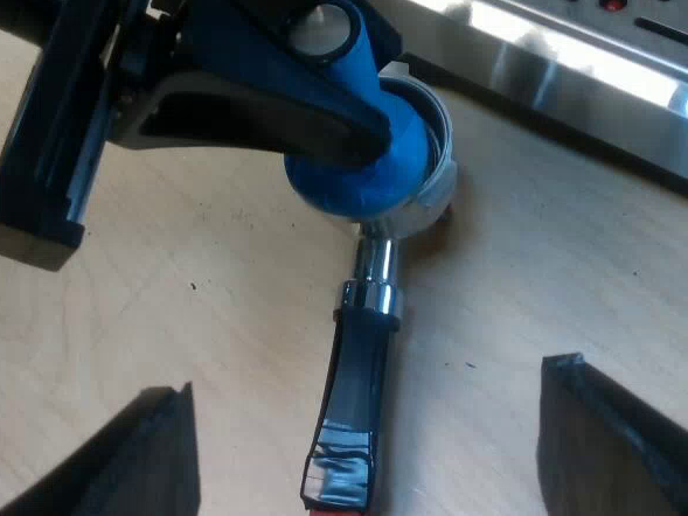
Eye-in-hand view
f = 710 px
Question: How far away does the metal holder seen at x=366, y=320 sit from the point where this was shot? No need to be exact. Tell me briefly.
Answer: In this image, the depth of the metal holder seen at x=366, y=320 is roughly 261 mm.

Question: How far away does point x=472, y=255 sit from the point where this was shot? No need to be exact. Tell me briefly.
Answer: In this image, the depth of point x=472, y=255 is roughly 304 mm.

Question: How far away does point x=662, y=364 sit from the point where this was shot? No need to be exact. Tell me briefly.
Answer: In this image, the depth of point x=662, y=364 is roughly 268 mm.

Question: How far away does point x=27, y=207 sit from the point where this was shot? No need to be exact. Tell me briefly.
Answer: In this image, the depth of point x=27, y=207 is roughly 144 mm.

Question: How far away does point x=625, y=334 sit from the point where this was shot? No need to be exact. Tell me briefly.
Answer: In this image, the depth of point x=625, y=334 is roughly 276 mm.

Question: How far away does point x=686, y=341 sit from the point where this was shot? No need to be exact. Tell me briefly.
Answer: In this image, the depth of point x=686, y=341 is roughly 270 mm.

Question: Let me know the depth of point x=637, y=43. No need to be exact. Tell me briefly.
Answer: Relative to the camera, point x=637, y=43 sits at a depth of 269 mm.

